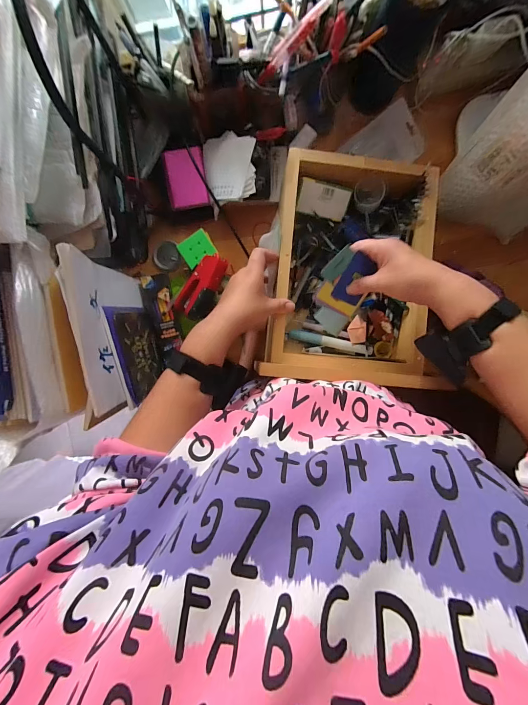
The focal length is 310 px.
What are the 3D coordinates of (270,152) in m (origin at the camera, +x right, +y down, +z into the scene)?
(0.012, -0.349, 0.536)

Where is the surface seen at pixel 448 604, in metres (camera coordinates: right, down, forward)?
(0.082, 0.112, 0.136)

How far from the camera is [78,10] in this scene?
0.346m

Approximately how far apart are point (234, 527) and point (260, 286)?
0.997 ft

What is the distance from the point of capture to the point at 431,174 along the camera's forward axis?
1.517 ft

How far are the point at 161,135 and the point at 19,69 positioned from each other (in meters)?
0.264

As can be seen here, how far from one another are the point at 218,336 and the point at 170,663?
0.285m

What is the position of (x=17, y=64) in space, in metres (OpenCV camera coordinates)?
(-0.236, -0.275, 0.293)

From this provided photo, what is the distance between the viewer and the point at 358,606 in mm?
138

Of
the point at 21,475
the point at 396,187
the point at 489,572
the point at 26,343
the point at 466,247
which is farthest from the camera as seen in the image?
the point at 21,475

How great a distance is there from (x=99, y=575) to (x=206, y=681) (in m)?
0.092

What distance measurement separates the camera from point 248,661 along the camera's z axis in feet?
0.438

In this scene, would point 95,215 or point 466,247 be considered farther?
point 466,247

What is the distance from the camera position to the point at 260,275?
16.25 inches

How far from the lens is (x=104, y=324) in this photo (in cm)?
40.7

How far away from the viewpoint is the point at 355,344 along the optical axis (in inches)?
21.10

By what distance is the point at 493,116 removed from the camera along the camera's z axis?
0.425 m

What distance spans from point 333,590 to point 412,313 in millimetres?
436

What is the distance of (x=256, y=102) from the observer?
19.55 inches

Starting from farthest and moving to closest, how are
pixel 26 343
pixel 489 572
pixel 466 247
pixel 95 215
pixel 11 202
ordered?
1. pixel 466 247
2. pixel 95 215
3. pixel 26 343
4. pixel 11 202
5. pixel 489 572

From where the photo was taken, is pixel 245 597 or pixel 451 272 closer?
pixel 245 597

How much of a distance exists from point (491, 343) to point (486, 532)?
23.6 centimetres

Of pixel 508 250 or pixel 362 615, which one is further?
pixel 508 250
